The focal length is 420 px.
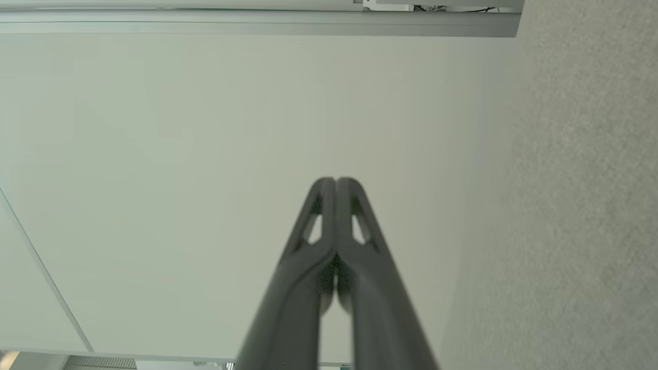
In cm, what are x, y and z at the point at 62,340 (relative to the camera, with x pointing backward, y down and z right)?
(-119.3, 44.5, -76.2)

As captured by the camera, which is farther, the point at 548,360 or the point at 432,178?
the point at 432,178

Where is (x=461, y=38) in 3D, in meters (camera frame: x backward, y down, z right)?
(-0.635, -0.233, 0.210)

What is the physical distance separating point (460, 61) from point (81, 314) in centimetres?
113.4

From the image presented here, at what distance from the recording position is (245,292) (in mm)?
1041

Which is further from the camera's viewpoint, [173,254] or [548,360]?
[173,254]

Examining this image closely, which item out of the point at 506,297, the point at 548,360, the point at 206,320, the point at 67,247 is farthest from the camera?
the point at 206,320

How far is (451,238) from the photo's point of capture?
90.0cm

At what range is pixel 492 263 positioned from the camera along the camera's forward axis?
376 millimetres

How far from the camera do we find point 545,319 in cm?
26.8

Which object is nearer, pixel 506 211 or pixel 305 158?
pixel 506 211

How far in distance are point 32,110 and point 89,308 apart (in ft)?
1.92

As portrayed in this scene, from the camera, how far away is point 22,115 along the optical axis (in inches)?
29.68

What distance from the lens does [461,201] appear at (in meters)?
0.83

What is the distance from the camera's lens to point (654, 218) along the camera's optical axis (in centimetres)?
17.2

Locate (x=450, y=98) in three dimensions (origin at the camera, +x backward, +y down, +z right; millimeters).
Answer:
(-697, -151, 208)

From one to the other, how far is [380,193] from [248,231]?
0.998ft

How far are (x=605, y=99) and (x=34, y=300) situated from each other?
131.7 centimetres

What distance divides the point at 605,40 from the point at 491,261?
225 mm

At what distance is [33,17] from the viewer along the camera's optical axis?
652mm

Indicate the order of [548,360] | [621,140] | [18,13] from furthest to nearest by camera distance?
[18,13] > [548,360] > [621,140]

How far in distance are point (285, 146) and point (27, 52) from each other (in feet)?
1.50

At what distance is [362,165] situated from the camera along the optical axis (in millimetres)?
794
